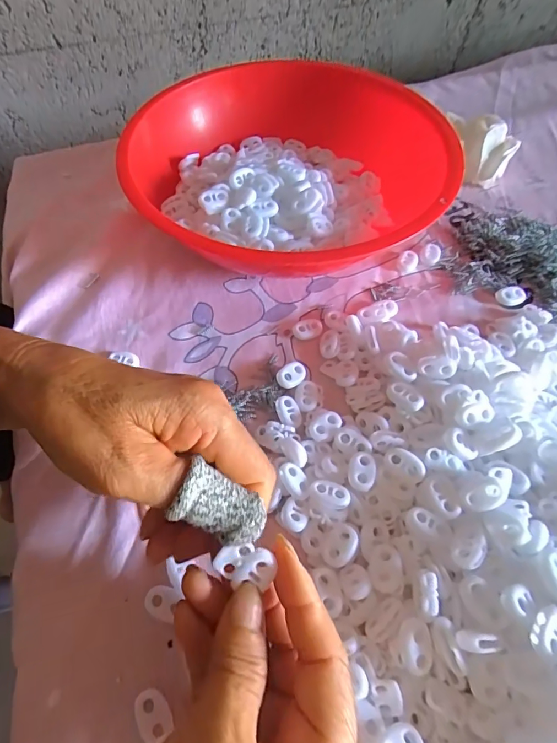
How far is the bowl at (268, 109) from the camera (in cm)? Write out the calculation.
Endpoints: (115, 168), (464, 168)
Actual size ≈ 28.7 cm
Size in pixels = 464 - 115 = 349 px
Focal length ≈ 440 px
Distance from the camera = focal length × actual size / size in pixels = 440 × 28.7 / 349 = 36.2 cm
